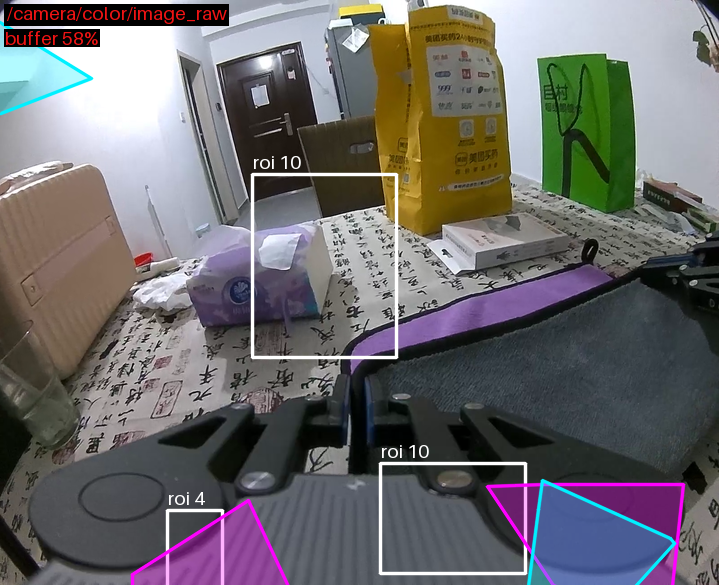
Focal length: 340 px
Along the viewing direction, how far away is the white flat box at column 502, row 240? It's 13.5 inches away.
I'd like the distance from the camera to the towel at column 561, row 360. Approximately 7.0 inches.
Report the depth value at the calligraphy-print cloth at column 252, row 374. The camera is 10.4 inches from the calligraphy-print cloth at column 252, row 374.
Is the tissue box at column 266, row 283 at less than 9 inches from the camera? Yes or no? no
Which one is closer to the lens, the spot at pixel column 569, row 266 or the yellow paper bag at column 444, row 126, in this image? The spot at pixel column 569, row 266 is in front.
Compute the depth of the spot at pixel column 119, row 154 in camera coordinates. The spot at pixel column 119, row 154 sits about 78.5 inches away.
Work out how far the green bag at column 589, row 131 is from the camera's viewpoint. Roughly 15.9 inches.
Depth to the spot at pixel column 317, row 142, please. Around 39.8 inches.
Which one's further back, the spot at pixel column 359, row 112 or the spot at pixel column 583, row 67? The spot at pixel column 359, row 112, I'd say.
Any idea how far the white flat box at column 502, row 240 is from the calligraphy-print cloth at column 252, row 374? approx 11.4 inches
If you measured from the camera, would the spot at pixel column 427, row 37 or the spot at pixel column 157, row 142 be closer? The spot at pixel column 427, row 37 is in front.
